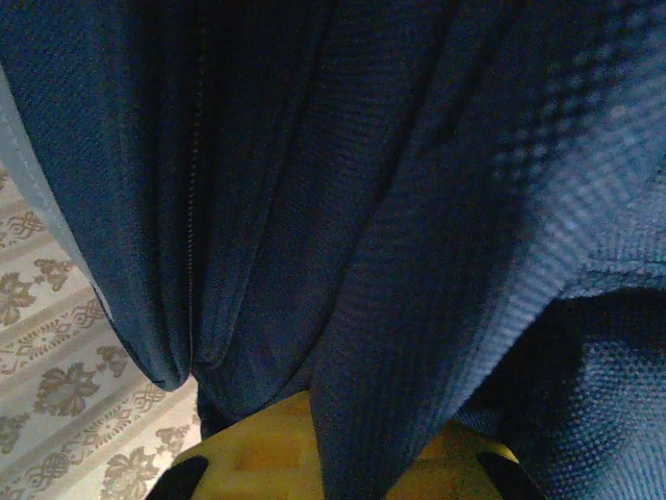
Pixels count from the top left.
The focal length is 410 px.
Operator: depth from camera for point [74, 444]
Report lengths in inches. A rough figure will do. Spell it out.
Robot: twenty inches
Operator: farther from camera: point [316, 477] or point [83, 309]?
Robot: point [83, 309]
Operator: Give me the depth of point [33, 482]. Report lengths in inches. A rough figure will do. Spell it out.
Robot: nineteen inches
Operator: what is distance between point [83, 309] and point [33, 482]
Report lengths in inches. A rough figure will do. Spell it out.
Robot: eight inches
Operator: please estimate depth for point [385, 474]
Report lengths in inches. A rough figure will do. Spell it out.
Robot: two inches
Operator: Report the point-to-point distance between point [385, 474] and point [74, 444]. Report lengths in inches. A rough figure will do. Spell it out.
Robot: twenty-four inches
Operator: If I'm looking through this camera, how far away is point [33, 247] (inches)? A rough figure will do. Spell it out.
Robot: twenty-one inches
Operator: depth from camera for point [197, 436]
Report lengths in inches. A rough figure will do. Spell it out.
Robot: twenty-three inches
